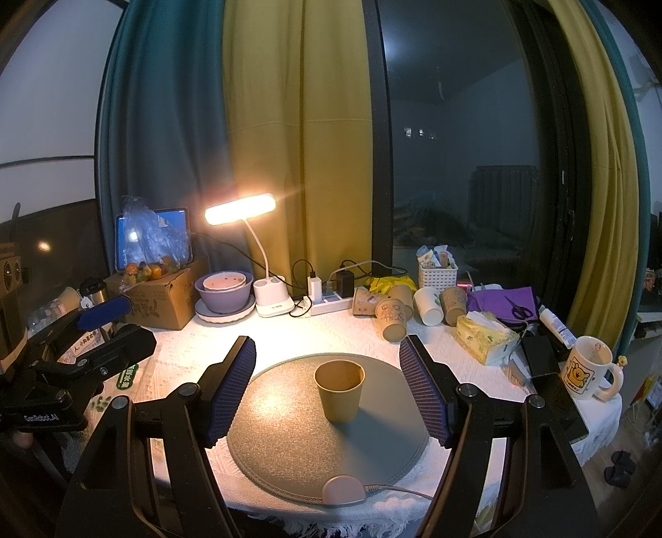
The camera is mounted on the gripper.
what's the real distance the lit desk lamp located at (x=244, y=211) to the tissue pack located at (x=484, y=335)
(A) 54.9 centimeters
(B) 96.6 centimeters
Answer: A
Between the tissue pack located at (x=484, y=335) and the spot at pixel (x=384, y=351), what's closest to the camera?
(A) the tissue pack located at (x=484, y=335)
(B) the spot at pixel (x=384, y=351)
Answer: A
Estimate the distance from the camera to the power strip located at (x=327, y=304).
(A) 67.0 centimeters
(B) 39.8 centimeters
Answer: A
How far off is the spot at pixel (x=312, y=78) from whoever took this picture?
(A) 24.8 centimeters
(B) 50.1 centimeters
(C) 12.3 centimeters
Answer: B
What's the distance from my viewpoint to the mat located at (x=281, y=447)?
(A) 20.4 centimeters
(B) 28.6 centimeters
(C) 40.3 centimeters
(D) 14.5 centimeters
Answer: B
